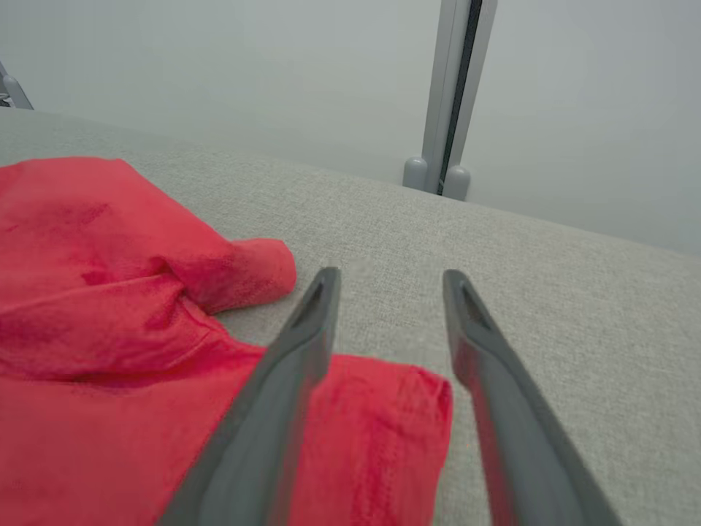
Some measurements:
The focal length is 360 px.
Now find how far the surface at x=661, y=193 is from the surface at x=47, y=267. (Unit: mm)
approximately 627 mm

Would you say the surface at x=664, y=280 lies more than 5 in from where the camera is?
yes

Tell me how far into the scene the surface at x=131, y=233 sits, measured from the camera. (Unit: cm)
approximately 16.2 cm

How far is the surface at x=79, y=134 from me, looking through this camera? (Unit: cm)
approximately 38.0 cm

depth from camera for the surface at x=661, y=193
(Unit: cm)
approximately 43.5 cm

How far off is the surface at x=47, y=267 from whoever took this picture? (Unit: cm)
approximately 15.9 cm

